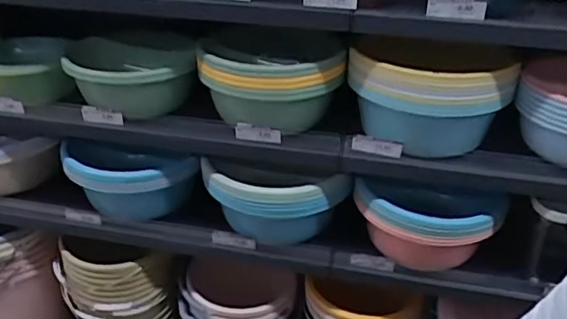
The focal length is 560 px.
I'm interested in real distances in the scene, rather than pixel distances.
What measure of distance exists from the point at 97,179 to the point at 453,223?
873 millimetres

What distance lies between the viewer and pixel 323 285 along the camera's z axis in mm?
1448

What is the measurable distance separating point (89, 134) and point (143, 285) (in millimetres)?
479

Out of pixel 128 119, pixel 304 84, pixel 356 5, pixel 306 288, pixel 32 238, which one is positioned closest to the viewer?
pixel 356 5

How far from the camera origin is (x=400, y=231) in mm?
1269

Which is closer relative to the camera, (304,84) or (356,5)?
(356,5)

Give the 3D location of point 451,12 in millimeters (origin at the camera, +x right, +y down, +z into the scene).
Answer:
(312, -272, 1037)

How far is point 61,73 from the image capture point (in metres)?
1.369

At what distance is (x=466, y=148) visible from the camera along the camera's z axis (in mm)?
1181

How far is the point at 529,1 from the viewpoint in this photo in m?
1.058

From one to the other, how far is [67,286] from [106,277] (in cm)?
13.2

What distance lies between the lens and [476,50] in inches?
41.67

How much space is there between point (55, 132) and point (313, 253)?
2.568ft

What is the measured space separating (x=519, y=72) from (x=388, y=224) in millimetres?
432

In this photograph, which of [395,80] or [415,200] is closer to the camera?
[395,80]

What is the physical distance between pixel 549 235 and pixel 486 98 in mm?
417

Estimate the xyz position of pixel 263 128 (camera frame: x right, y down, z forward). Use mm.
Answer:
(-43, -68, 1233)

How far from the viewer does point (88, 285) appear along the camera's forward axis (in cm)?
161.4

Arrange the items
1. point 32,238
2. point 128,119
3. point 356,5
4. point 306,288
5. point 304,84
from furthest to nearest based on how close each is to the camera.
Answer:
point 32,238
point 306,288
point 128,119
point 304,84
point 356,5

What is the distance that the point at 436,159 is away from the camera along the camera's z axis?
3.901ft

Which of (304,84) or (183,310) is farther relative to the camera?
(183,310)

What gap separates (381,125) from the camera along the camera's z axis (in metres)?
1.190

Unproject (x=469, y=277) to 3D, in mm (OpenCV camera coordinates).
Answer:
(441, 278, 1318)
